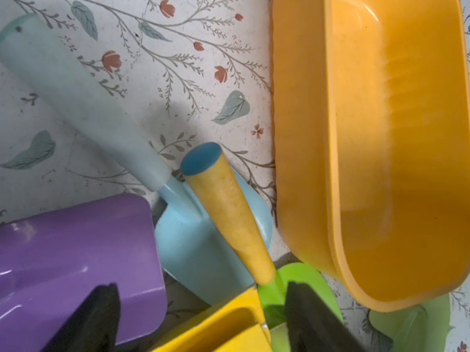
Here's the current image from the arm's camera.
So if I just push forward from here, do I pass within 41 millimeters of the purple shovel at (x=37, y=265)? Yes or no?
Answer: No.
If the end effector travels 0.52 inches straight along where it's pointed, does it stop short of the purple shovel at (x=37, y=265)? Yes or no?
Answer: Yes.
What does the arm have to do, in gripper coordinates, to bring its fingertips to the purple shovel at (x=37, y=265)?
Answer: Left by 74 millimeters, then down by 22 millimeters, then forward by 30 millimeters.
